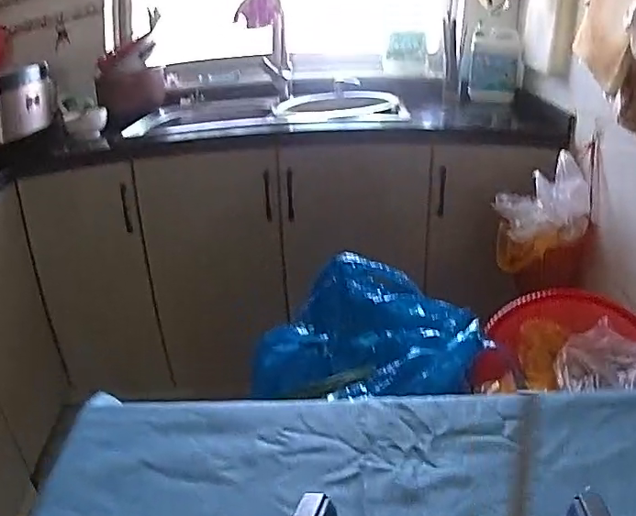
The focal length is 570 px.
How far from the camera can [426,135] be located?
131.8 cm

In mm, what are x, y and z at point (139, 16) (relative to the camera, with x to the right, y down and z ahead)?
(-666, -863, 1809)

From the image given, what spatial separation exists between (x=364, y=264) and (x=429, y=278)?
0.579 meters

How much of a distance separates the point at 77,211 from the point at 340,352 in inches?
36.49

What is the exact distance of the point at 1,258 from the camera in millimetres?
1310

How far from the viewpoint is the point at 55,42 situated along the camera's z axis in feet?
5.678

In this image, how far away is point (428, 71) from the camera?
1792mm

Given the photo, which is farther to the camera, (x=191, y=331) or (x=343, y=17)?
(x=343, y=17)

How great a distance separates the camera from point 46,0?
5.480ft

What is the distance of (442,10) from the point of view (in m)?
1.761

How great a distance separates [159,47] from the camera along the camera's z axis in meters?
1.787

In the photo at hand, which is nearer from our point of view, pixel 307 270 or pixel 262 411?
pixel 262 411

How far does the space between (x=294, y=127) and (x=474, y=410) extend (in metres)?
0.977

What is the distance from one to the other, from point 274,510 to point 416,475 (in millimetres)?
122

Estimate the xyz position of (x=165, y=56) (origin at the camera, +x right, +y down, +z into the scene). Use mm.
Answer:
(-563, -720, 1873)

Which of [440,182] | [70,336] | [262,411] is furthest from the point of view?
[70,336]

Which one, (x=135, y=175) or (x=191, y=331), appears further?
(x=191, y=331)

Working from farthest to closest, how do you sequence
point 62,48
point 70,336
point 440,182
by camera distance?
1. point 62,48
2. point 70,336
3. point 440,182

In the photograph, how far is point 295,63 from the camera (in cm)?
184.5

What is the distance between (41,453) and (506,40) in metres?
1.817

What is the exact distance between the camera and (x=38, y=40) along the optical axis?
5.645 feet

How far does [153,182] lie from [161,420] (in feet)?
3.176

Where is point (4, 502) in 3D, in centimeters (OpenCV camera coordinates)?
(-83.2, 54.8, 117.4)
